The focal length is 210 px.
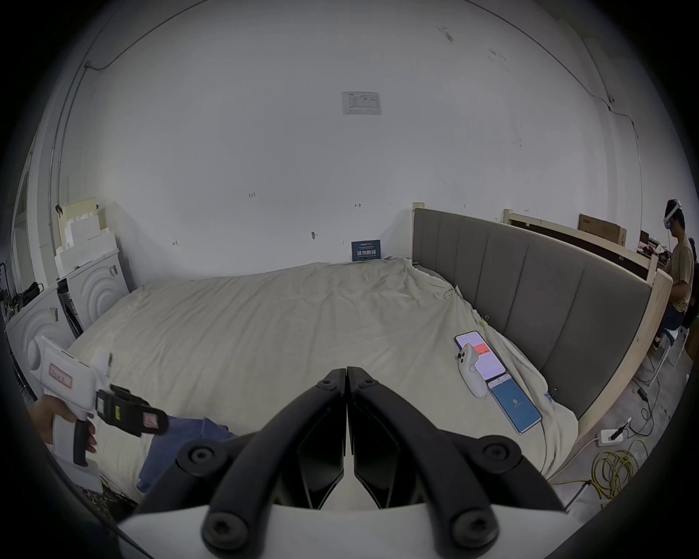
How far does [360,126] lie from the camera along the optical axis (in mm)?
979

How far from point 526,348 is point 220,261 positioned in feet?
5.04

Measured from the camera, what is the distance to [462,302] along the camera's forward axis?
62.5 cm

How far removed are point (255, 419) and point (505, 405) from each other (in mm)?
525

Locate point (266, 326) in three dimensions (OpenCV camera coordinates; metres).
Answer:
(-0.276, 0.153, 0.639)

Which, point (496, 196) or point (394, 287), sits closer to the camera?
point (394, 287)

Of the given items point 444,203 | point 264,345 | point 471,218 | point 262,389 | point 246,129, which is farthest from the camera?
point 444,203

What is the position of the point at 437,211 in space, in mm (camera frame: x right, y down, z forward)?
(392, -306, 840)

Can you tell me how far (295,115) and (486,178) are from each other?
1327 mm

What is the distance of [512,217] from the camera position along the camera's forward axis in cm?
121.0

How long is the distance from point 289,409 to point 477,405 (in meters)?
0.44

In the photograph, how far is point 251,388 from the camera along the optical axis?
1.345ft

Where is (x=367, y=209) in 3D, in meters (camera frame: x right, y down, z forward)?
(0.103, -0.420, 1.174)

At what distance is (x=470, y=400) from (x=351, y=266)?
2.944ft

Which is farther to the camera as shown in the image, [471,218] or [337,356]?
[471,218]

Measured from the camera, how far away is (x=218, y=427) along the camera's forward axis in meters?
0.29

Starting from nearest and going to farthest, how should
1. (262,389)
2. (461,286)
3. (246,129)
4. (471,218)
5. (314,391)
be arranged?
(314,391), (262,389), (471,218), (461,286), (246,129)

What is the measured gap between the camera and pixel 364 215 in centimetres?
118.6

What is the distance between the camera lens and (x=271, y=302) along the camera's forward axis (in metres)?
0.79

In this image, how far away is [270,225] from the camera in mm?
1138

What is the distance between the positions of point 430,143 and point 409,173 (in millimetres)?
261

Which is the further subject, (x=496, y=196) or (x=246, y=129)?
(x=496, y=196)

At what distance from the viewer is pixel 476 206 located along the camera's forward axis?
4.011 feet
